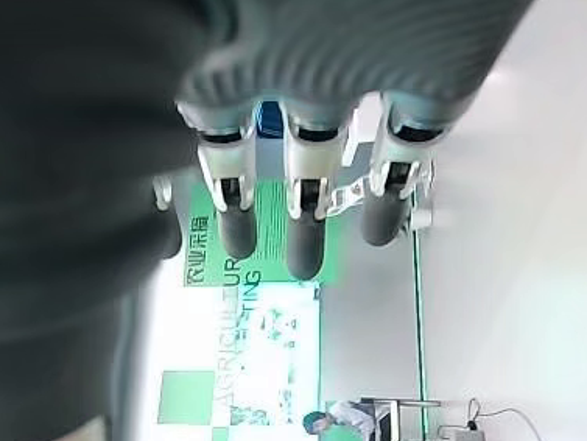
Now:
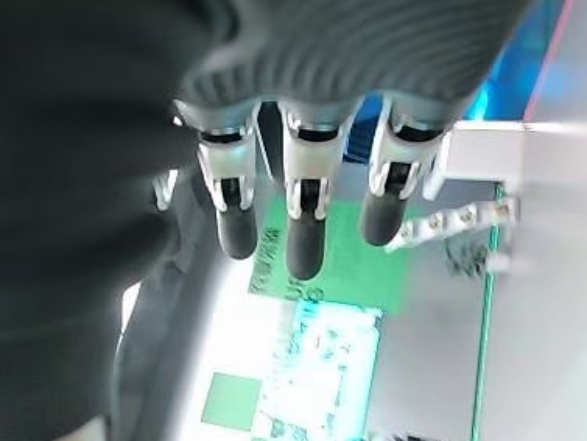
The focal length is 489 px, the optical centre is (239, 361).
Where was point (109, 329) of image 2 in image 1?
on the gripper
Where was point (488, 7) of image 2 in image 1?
on the gripper
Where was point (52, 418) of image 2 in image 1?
on the gripper
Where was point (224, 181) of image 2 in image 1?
on the gripper
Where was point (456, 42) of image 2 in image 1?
on the gripper
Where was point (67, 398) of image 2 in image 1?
on the gripper
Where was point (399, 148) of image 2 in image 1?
on the gripper
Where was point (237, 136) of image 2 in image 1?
on the gripper
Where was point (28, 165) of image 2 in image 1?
on the gripper
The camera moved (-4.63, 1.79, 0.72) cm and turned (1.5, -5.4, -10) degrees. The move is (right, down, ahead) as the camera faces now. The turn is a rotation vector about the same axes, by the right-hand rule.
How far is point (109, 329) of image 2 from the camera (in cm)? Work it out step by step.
Same point in image 1: it moves with the camera, so can't triangulate
Depth ≈ 6.6 cm
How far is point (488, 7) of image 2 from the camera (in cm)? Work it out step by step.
Same point in image 1: it moves with the camera, so can't triangulate
Depth ≈ 7.0 cm
